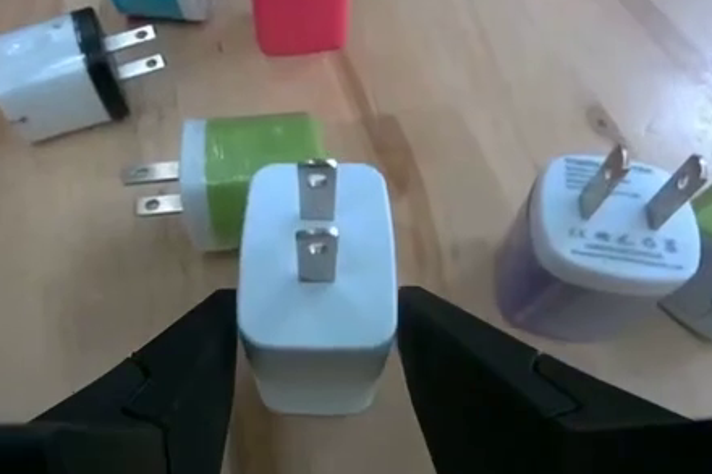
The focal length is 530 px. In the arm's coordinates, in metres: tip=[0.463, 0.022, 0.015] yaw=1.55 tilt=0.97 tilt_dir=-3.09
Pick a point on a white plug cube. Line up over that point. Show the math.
White plug cube: pixel (314, 287)
Spot straight below the gripper: (332, 317)
Gap right in the image ≈ -0.003 m
Gap up in the image ≈ -0.002 m
Image right, in the arm's axes = (cos(yaw), sin(yaw)) = (cos(1.55), sin(1.55)) = (0.021, 1.000)
Image up, in the arm's axes = (-sin(yaw), cos(yaw)) = (-1.000, 0.021)
Move = gap right × image right + gap up × image up = -0.003 × (0.021, 1.000) + (-0.002) × (-1.000, 0.021) = (0.002, -0.003) m
Goal = tip + move = (0.463, 0.022) + (0.002, -0.003) = (0.465, 0.019) m
Distance to move = √(0.002² + (-0.003)²) = 0.004 m
Lined up to begin with (within 0.02 m)? 0.004 < 0.02, so yes
